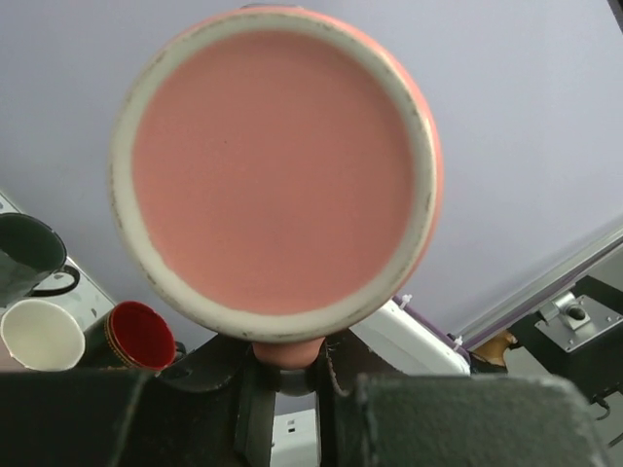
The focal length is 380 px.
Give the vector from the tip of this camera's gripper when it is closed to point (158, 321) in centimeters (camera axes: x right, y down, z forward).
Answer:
(-22.0, 9.7, 39.2)

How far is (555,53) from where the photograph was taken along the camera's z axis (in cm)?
60.3

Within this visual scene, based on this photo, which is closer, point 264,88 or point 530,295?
point 264,88

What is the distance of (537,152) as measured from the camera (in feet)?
2.131

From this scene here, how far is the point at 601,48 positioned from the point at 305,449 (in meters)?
0.739

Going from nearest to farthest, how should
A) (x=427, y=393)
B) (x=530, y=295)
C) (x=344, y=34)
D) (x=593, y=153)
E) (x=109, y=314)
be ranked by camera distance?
1. (x=427, y=393)
2. (x=344, y=34)
3. (x=109, y=314)
4. (x=593, y=153)
5. (x=530, y=295)

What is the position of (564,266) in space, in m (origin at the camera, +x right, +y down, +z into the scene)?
(0.466, 0.056, 0.710)

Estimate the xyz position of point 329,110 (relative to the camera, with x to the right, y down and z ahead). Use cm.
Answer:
(0.2, -2.3, 6.8)

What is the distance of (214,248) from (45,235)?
55.0cm

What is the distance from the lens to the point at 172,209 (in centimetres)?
7.1

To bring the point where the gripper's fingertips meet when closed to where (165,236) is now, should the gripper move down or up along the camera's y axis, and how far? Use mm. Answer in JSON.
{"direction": "up", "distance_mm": 24}

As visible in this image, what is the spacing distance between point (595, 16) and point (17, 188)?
3.236ft

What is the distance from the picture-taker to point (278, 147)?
0.226 ft

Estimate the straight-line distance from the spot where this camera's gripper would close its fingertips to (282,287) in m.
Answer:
0.078

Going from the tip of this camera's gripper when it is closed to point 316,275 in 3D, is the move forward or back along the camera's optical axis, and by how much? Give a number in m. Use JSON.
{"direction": "back", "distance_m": 0.077}

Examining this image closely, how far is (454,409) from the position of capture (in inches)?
1.25

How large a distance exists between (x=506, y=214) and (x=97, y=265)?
29.37 inches

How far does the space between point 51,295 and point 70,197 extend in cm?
19.5

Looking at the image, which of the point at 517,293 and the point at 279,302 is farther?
the point at 517,293

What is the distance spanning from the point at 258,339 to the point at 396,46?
2.054 feet

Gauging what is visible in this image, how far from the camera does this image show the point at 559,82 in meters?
0.617

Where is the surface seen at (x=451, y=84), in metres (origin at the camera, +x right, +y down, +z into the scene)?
(0.217, -0.248, 0.613)

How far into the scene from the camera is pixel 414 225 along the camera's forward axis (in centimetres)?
6.9

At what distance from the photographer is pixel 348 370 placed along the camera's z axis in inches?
2.99

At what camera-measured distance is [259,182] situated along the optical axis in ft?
0.229

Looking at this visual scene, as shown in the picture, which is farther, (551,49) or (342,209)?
(551,49)

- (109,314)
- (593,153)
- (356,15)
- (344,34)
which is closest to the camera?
(344,34)
